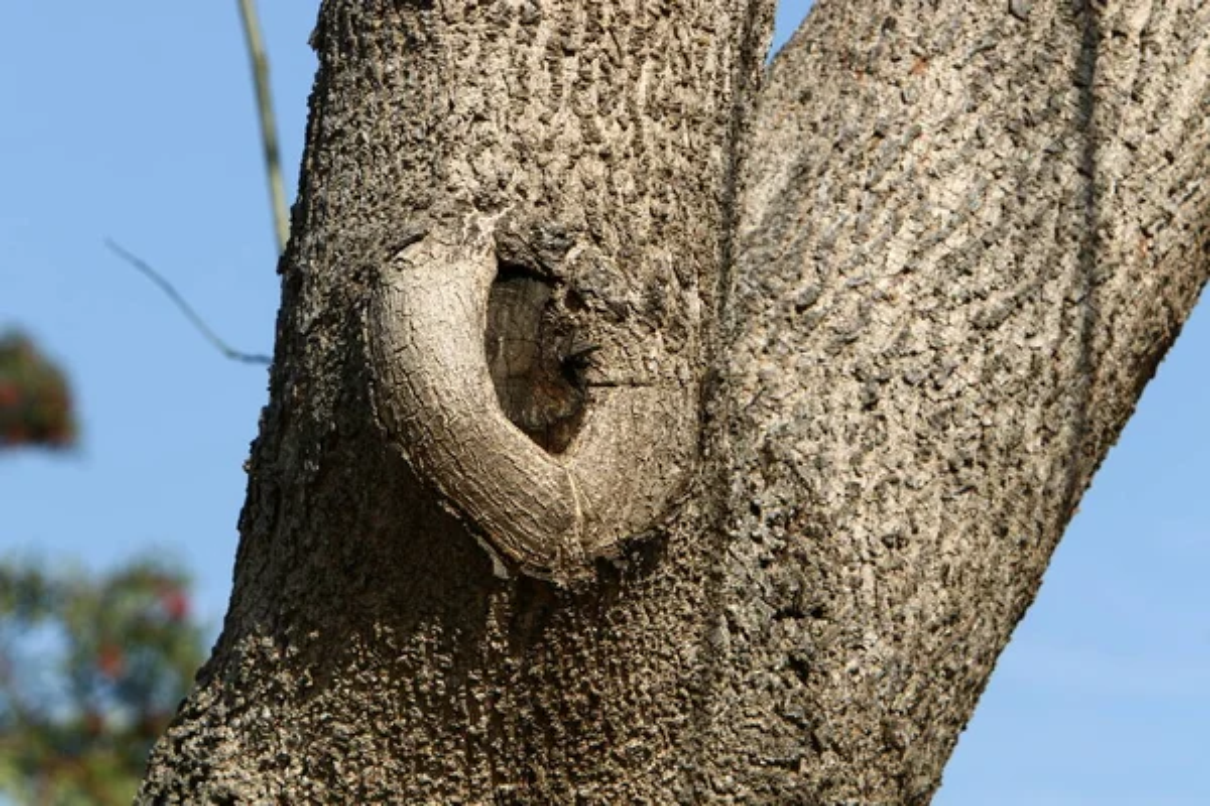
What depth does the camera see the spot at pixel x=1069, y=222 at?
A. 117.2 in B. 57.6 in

B

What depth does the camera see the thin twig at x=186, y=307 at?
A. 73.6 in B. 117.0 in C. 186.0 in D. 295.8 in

A

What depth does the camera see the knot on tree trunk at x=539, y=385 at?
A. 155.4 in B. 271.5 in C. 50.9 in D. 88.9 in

C

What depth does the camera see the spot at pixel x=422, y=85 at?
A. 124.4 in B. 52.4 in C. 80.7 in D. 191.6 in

B

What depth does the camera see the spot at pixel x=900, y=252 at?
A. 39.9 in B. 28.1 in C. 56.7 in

C

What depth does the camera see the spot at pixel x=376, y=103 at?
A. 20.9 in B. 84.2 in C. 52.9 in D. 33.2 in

C

